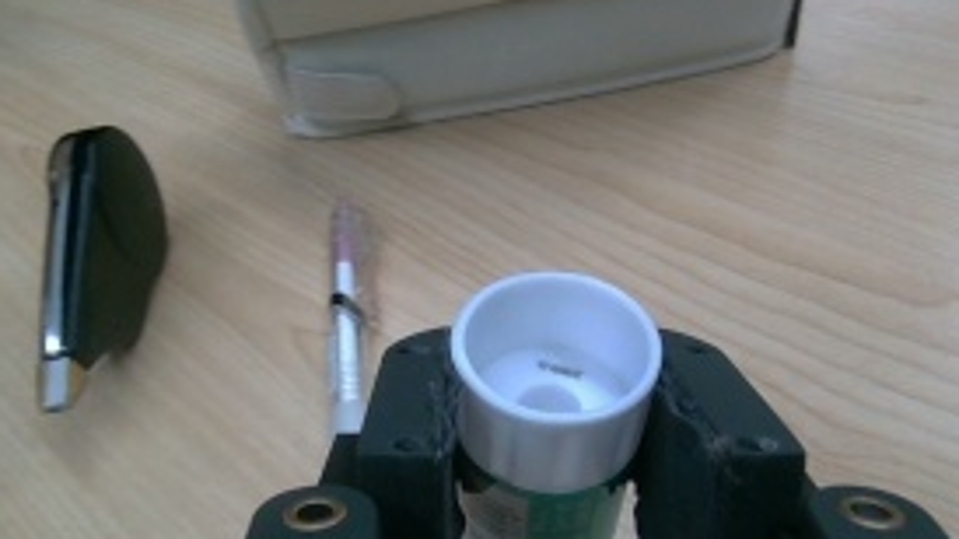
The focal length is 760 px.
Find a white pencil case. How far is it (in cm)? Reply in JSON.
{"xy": [418, 22], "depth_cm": 26.7}
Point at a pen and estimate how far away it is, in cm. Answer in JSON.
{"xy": [348, 320], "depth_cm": 22.5}
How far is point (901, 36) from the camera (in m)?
0.318
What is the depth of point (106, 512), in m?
0.196
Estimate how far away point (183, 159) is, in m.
0.308
